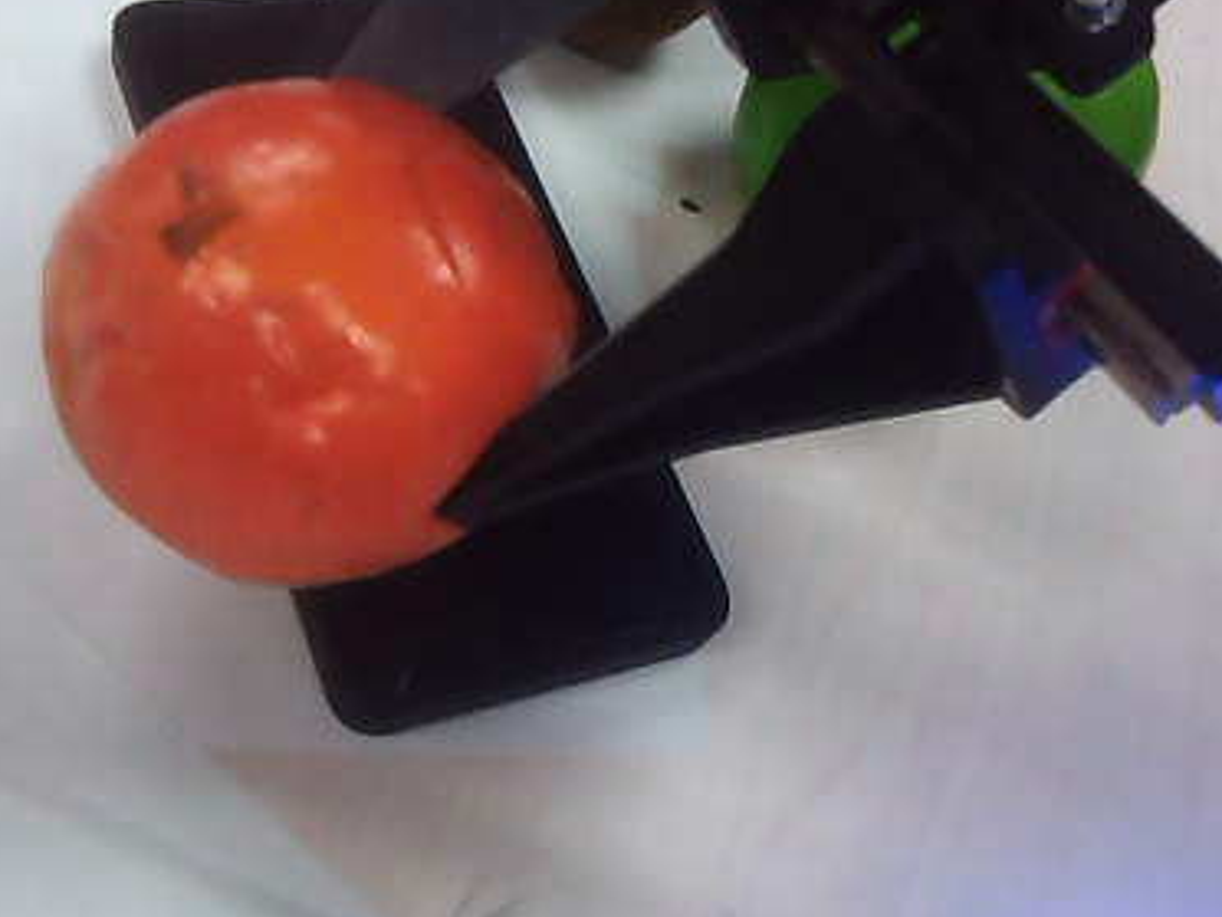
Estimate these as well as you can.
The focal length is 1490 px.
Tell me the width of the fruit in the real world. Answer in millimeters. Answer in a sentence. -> The fruit is approximately 66 millimeters in width.
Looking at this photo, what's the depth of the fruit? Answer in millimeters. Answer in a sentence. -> From where the picture was taken, the fruit is about 192 millimeters away.
